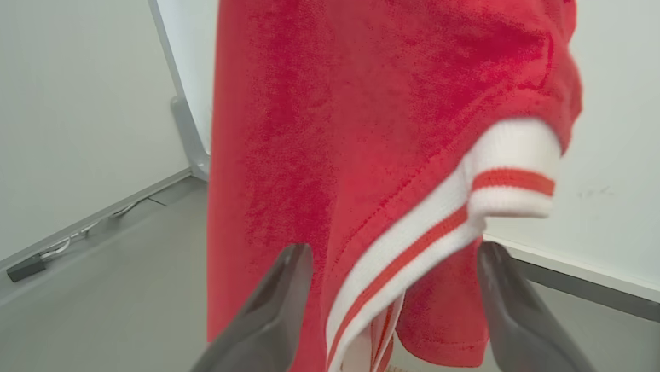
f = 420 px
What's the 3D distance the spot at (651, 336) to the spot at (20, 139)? 1090 mm
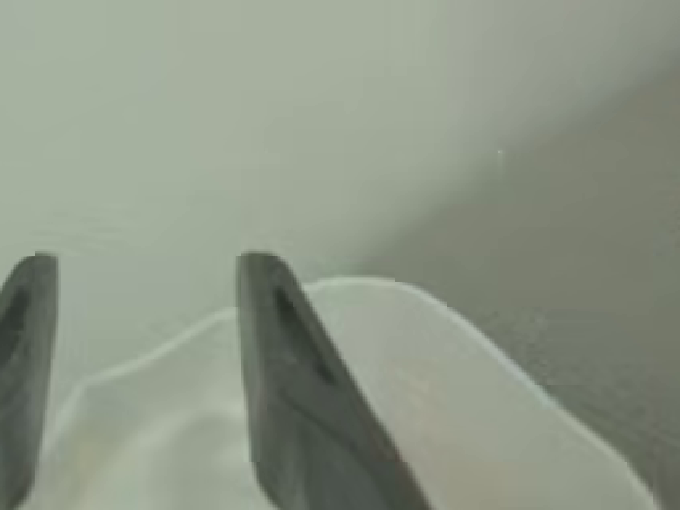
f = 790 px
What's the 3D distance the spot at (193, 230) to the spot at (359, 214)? 211 mm
